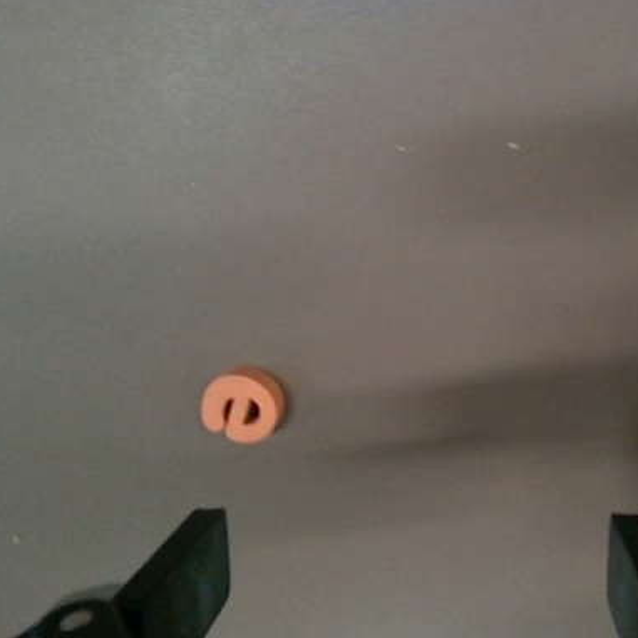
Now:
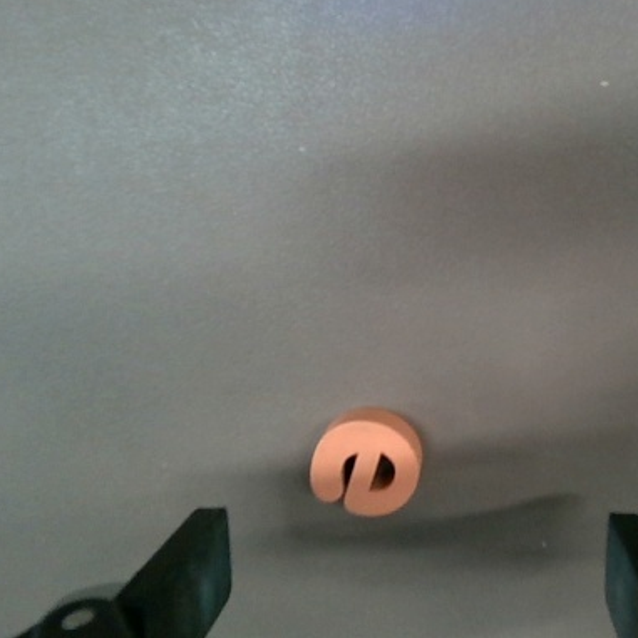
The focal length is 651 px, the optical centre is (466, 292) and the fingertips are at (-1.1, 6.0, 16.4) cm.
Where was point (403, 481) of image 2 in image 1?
[266, 419]
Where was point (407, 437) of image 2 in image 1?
[269, 388]
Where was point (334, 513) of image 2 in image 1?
[217, 438]
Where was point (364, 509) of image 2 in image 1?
[238, 437]
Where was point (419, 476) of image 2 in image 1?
[278, 416]
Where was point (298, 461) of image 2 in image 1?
[193, 399]
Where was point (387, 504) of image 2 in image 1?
[255, 435]
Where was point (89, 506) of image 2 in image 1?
[41, 430]
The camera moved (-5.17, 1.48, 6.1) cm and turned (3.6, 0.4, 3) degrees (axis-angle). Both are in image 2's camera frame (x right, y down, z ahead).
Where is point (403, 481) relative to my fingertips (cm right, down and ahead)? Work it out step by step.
Same point in image 1: (266, 419)
Lens distortion: small
Corrected for the turn = (266, 419) rotated by (-3.6, -0.4, -3) degrees = (266, 473)
Parallax in x = 266 - 403 = -137 px
Pixels from centre = 266 - 466 = -200 px
Depth = (focal length * move right - pixels from centre * move ahead) / parallax = (651 * (-5.17) - (-200) * 6.1) / (-137) = (-3365.67 - (-1220)) / (-137) = -2145.67 / (-137) = 15.7 cm
Right of the camera = (x - centre x) * depth / focal length = (403 - 466) * 15.7 / 651 = -1.5 cm
Down from the camera = (y - centre y) * depth / focal length = (481 - 292) * 15.7 / 651 = 4.6 cm
From the fingertips = (right, down, depth) - fingertips = (-1.5, 4.6, 15.7) - (-1.1, 6.0, 16.4) = (-0.4, -1.4, -0.7) cm
Between the fingers? maybe
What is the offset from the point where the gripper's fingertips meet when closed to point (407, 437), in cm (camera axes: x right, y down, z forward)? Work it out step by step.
Same point in image 1: (269, 388)
Lens distortion: small
Corrected for the turn = (269, 388) rotated by (-3.6, -0.4, -3) degrees = (268, 441)
Parallax in x = 268 - 407 = -139 px
Pixels from centre = 268 - 466 = -198 px
Depth = (focal length * move right - pixels from centre * move ahead) / parallax = (651 * (-5.17) - (-198) * 6.1) / (-139) = (-3365.67 - (-1207.8)) / (-139) = -2157.87 / (-139) = 15.5 cm
Right of the camera = (x - centre x) * depth / focal length = (407 - 466) * 15.5 / 651 = -1.4 cm
Down from the camera = (y - centre y) * depth / focal length = (437 - 292) * 15.5 / 651 = 3.5 cm
From the fingertips = (right, down, depth) - fingertips = (-1.4, 3.5, 15.5) - (-1.1, 6.0, 16.4) = (-0.3, -2.5, -0.9) cm
Between the fingers? no
